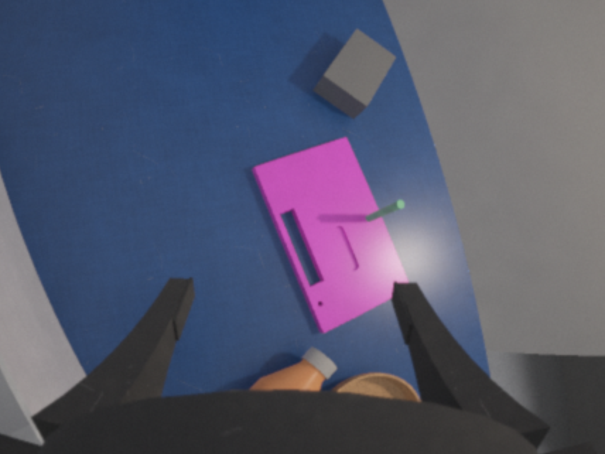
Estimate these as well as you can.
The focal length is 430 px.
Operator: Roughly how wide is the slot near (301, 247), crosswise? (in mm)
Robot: 16 mm
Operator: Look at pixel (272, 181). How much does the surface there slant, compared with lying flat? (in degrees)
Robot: 0 degrees
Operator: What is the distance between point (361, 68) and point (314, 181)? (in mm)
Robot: 135 mm
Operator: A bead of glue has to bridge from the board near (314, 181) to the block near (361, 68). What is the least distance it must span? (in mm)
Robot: 30 mm
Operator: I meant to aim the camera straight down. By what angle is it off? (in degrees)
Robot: 20 degrees
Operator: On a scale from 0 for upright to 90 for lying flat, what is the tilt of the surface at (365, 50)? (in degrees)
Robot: 90 degrees
